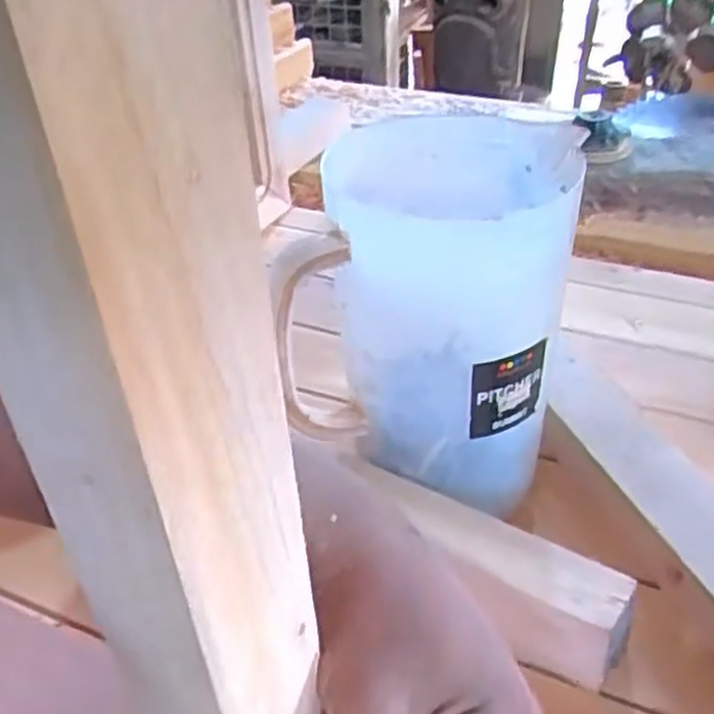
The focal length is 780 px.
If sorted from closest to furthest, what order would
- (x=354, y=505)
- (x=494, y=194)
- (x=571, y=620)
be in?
(x=354, y=505), (x=571, y=620), (x=494, y=194)

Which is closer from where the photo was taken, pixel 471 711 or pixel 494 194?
pixel 471 711

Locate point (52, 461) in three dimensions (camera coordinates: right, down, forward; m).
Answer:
(-0.067, 0.023, 0.174)

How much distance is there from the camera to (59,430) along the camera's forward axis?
0.545 ft

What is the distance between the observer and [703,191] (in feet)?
2.69

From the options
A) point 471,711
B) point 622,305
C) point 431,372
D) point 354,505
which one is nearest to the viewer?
point 471,711

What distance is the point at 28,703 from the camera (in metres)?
0.35

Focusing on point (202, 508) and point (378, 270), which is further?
point (378, 270)

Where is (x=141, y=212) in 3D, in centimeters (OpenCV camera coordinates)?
(-3.9, -2.6, 14.5)

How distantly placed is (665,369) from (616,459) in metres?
0.18

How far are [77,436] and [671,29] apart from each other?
8.788 feet

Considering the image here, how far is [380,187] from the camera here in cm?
46.7

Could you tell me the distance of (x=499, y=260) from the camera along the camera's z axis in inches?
19.15

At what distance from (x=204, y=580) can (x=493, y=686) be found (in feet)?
0.43

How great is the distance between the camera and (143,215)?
14.6 centimetres

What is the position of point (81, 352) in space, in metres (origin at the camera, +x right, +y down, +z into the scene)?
(-0.052, -0.001, 0.150)

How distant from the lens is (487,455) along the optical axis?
1.401 ft

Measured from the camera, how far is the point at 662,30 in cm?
238.1

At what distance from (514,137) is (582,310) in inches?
11.16

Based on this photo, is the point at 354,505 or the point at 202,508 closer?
the point at 202,508

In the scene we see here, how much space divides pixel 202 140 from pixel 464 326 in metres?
0.37

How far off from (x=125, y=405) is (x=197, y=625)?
69 millimetres

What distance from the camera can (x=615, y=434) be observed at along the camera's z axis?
481 mm
